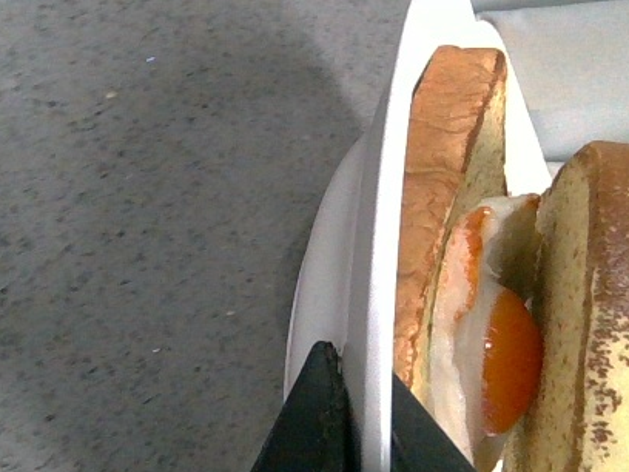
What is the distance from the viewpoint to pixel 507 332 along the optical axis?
133mm

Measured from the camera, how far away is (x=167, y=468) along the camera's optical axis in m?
0.206

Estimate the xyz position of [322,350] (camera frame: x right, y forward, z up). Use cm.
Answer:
(0.1, 9.8, -1.8)

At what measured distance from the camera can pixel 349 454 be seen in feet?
0.264

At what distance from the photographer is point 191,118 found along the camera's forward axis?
0.742 ft

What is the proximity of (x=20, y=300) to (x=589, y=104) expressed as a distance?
0.392 meters

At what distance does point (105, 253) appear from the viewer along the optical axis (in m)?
0.193

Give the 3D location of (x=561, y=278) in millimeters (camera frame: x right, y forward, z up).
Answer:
(51, 130, -9)

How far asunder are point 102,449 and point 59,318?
44 millimetres

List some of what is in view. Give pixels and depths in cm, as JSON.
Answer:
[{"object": "fried egg", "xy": [509, 354], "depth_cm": 13.2}]

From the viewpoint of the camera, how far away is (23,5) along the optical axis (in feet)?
0.581

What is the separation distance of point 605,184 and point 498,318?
34mm

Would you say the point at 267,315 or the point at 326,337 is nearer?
the point at 326,337

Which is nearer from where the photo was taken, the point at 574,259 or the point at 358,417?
the point at 358,417

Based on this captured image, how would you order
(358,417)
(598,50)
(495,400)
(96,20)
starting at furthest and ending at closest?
(598,50)
(96,20)
(495,400)
(358,417)

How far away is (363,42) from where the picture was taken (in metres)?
0.321

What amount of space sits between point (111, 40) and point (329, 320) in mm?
140

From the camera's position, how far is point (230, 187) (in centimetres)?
23.9
